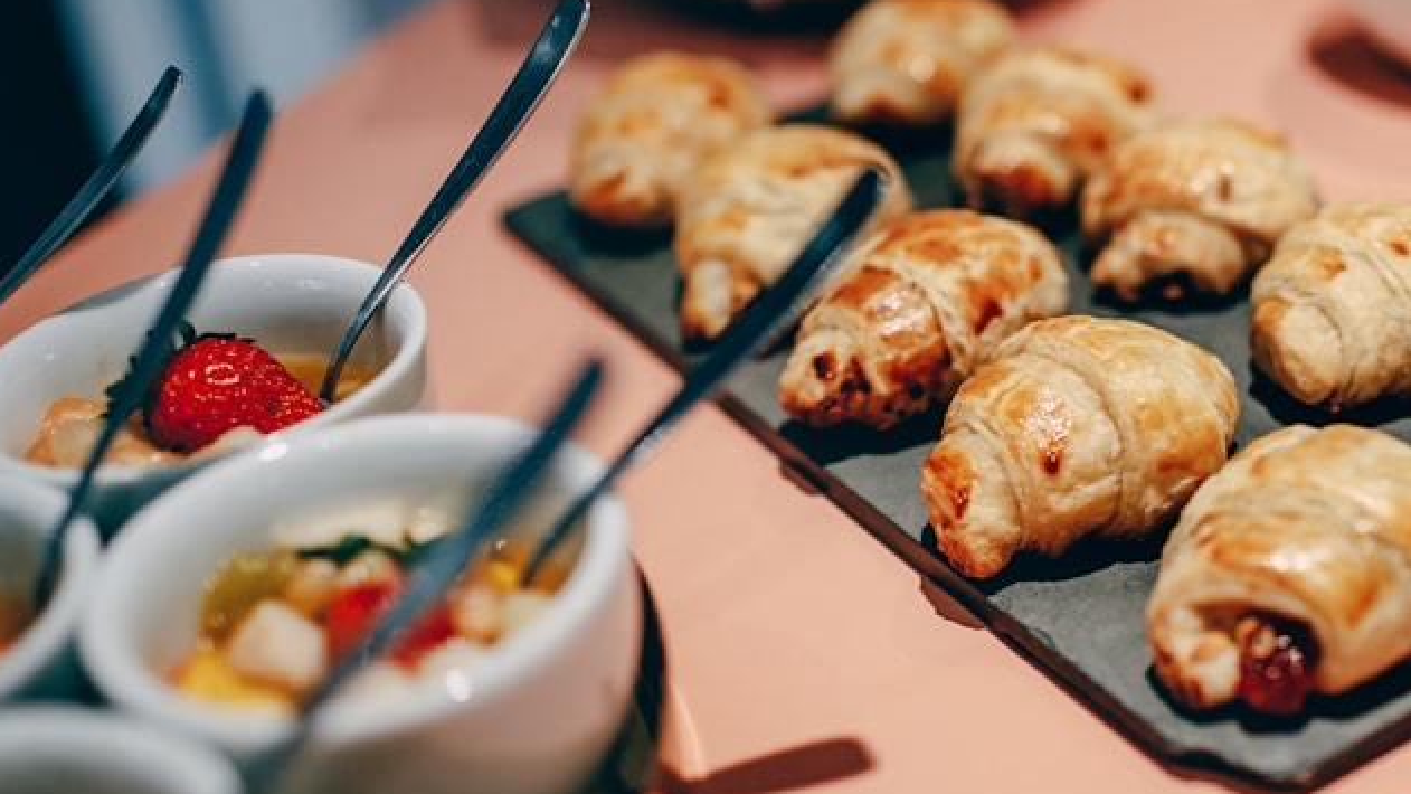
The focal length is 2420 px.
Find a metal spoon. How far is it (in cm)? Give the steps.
Position in the image: (164, 320)
Opposite edges: (34, 598), (267, 101)
Apparent size = sqrt((267 - 34)**2 + (598 - 101)**2) = 549 px
Real size ~ 10.3 cm
Depth = focal length * real size / apparent size = 2420 * 10.3 / 549 = 45.4 cm
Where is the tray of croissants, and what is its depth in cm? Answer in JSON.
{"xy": [1177, 388], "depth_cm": 50.3}
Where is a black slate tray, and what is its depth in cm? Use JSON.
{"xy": [1121, 580], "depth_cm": 49.5}
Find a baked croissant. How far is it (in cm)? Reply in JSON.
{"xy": [1320, 569], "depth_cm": 43.9}
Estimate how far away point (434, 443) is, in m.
0.440
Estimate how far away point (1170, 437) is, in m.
0.496
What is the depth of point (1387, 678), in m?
0.457
